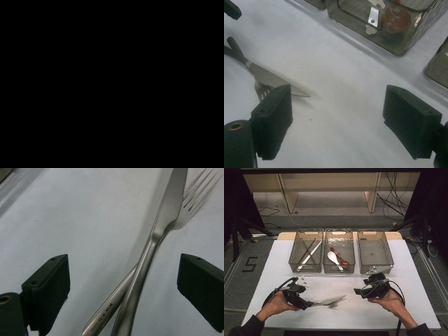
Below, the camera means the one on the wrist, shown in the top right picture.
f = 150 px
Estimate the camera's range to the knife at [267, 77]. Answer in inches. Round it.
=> 8 inches
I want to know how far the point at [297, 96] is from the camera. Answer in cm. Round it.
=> 21 centimeters
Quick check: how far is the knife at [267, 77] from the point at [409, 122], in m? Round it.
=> 0.20 meters
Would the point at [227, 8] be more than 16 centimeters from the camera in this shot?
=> Yep
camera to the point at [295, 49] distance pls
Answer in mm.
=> 252 millimeters
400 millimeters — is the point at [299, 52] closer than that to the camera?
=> Yep
